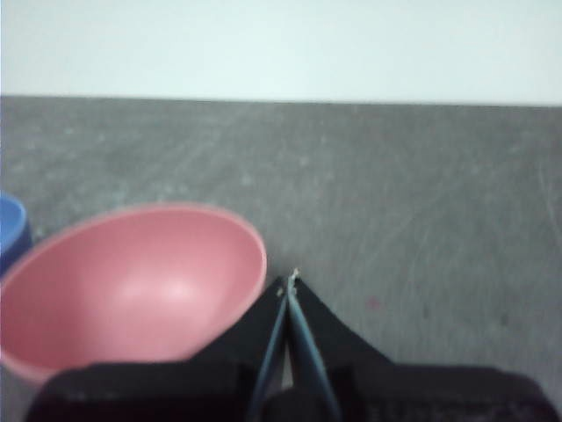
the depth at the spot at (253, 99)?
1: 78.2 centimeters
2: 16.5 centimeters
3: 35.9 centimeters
1
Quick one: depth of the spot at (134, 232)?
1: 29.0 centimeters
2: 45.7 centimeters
1
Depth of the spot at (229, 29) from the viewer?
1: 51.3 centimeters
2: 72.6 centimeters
2
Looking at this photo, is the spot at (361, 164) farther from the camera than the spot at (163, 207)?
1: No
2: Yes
2
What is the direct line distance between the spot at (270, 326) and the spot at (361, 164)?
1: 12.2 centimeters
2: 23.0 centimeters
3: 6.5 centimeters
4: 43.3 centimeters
4
